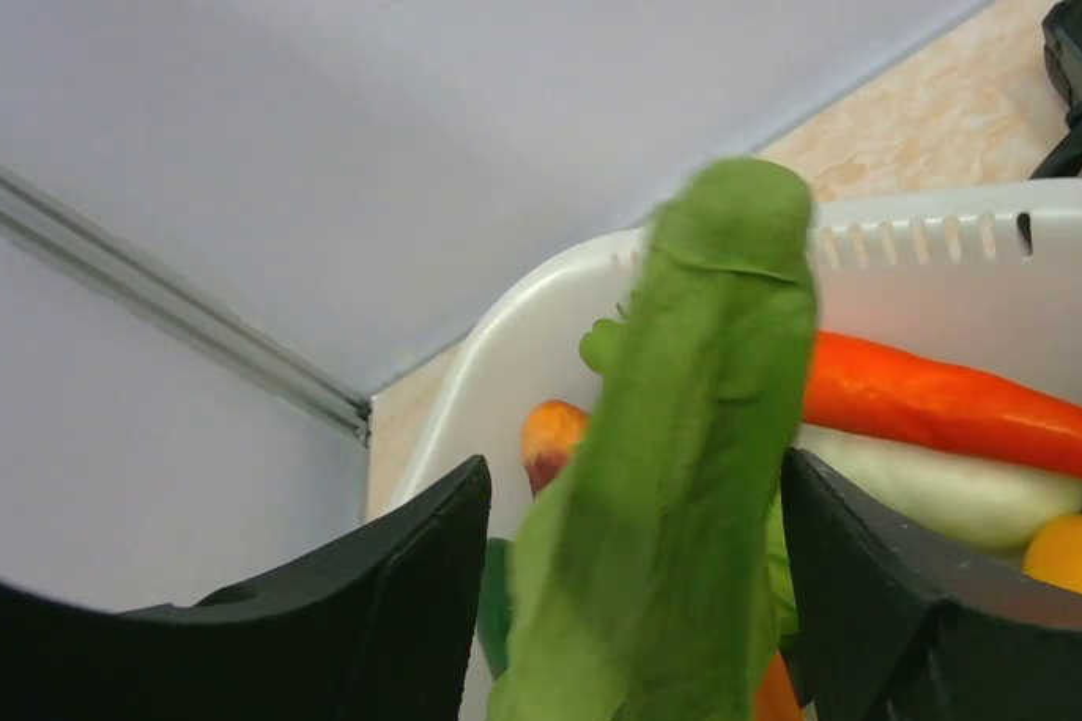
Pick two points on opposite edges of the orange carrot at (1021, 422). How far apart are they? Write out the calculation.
Real span ≈ 2.8 cm
Edge pixels: (1012, 462), (1029, 390)
Span in pixels = √((1029 − 1012)² + (462 − 390)²) = 74 px
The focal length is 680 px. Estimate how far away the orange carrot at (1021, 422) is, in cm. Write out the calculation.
Depth = focal length × real span ÷ span in pixels = 680 × 2.8 ÷ 74 = 25.7 cm
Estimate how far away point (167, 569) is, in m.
0.456
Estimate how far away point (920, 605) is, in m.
0.070
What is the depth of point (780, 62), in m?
0.541
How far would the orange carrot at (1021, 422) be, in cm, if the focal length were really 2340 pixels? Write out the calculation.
Depth = focal length × real span ÷ span in pixels = 2340 × 2.8 ÷ 74 = 88.5 cm
